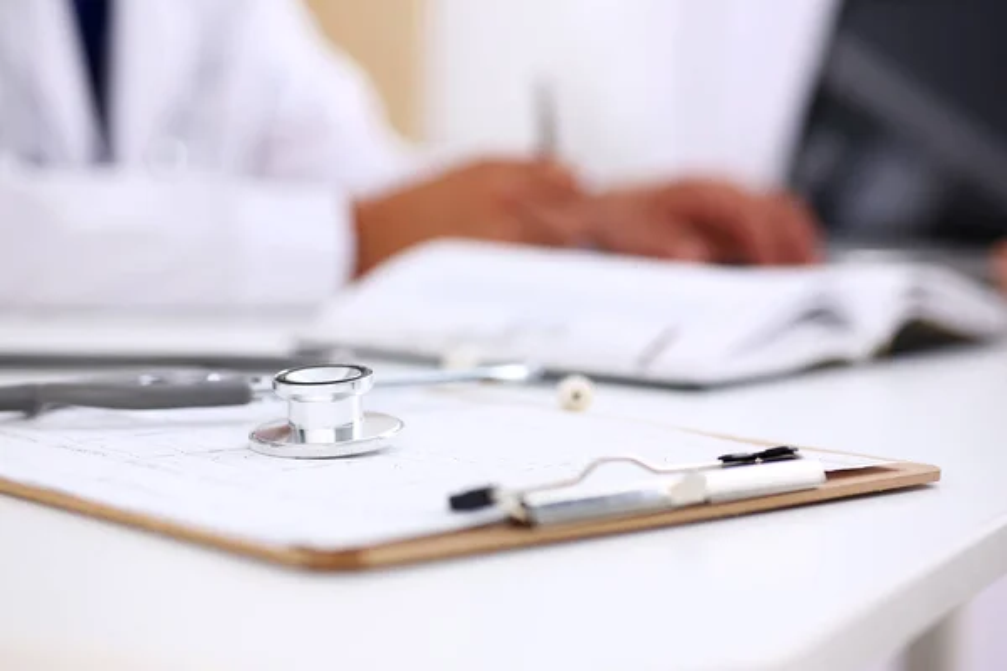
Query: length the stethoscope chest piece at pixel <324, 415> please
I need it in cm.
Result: 4.9 cm
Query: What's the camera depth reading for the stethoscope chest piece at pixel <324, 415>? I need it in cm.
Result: 62.0 cm
